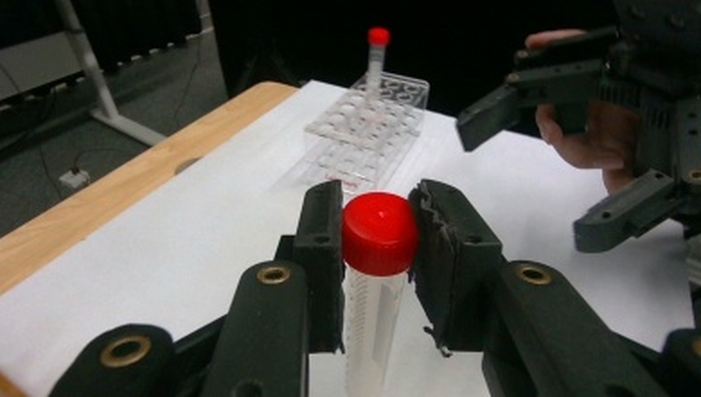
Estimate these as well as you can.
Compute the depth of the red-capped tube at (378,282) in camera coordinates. The camera sees the red-capped tube at (378,282) at a depth of 0.094 m.
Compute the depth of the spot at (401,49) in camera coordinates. The camera sees the spot at (401,49) at a depth of 1.106 m.
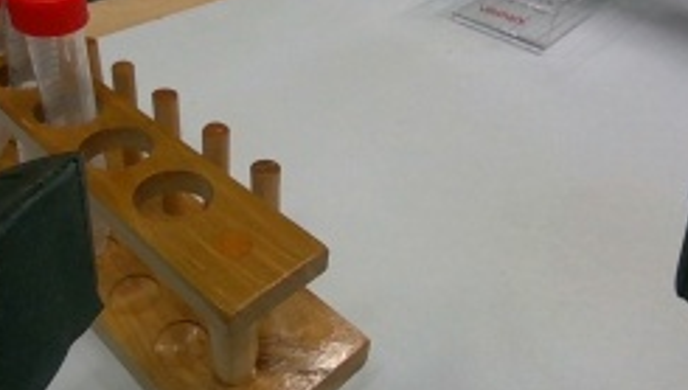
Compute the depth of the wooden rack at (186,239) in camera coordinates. The camera sees the wooden rack at (186,239) at a depth of 0.162 m.
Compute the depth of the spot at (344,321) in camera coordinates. The camera sees the spot at (344,321) at a depth of 0.236 m.
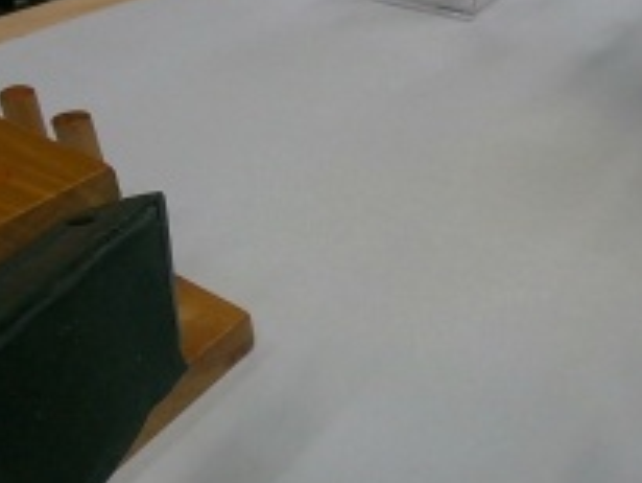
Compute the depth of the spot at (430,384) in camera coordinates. The camera sees the spot at (430,384) at a depth of 0.210 m.
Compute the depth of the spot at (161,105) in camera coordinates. The camera sees the spot at (161,105) at a depth of 0.369 m.
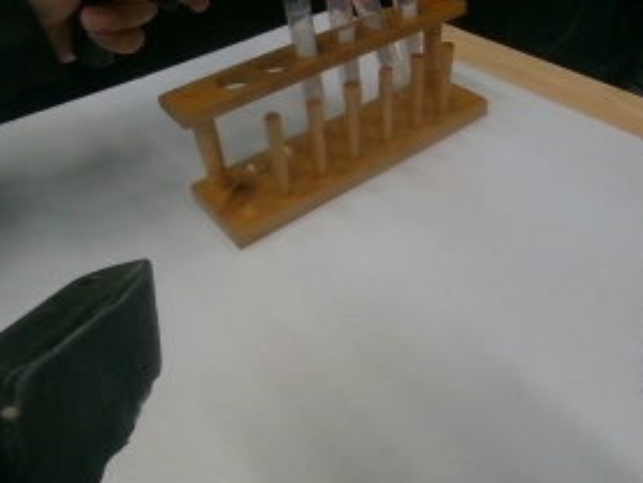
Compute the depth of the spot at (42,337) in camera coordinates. The camera sees the spot at (42,337) at a depth of 0.065 m.
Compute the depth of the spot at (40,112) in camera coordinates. The camera sees the spot at (40,112) at a depth of 0.497 m.
